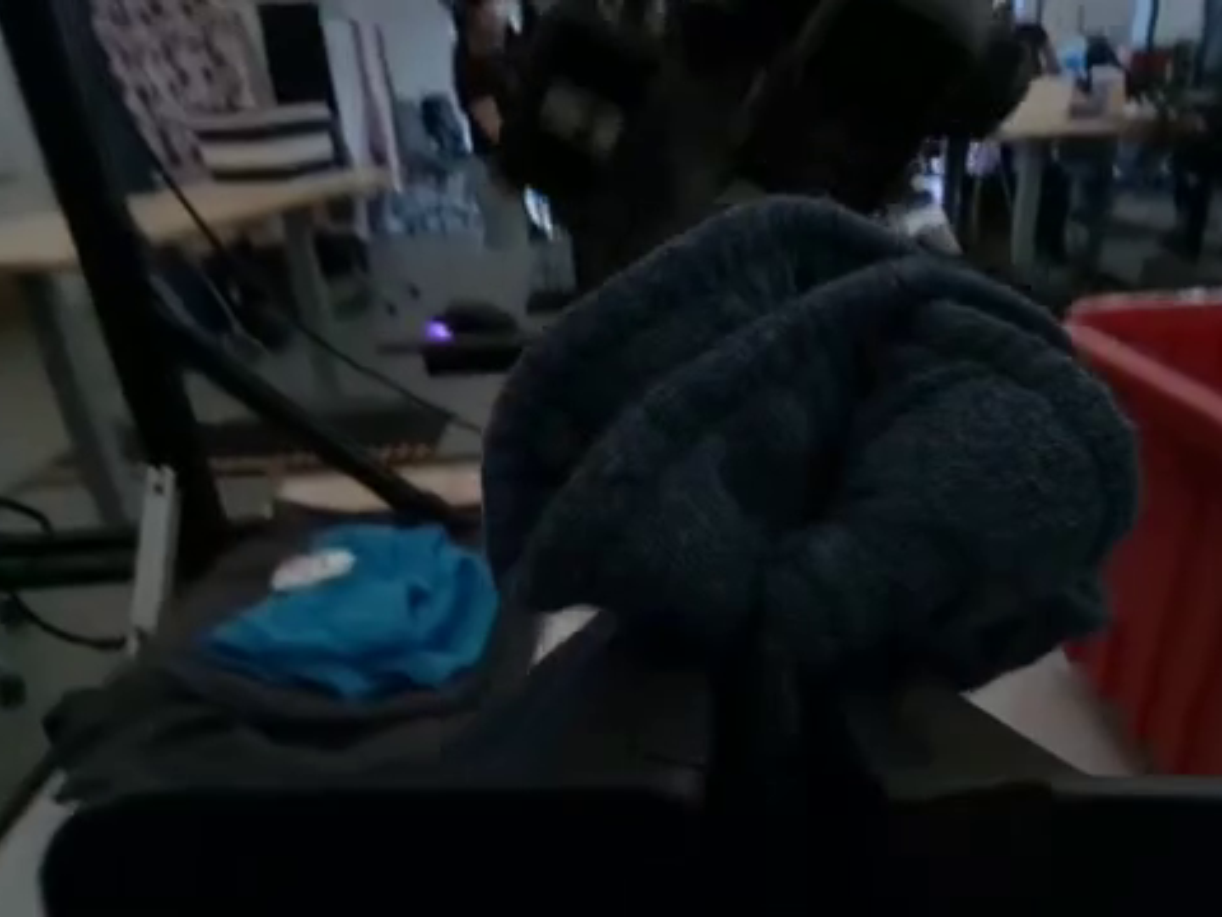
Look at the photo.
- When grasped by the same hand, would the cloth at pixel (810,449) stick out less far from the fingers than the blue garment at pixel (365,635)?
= yes
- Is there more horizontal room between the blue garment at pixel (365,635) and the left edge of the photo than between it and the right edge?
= no
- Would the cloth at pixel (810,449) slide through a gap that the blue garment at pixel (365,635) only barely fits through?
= yes
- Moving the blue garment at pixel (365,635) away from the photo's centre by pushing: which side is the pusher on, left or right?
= right
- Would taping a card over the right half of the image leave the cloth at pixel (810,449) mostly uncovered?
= no
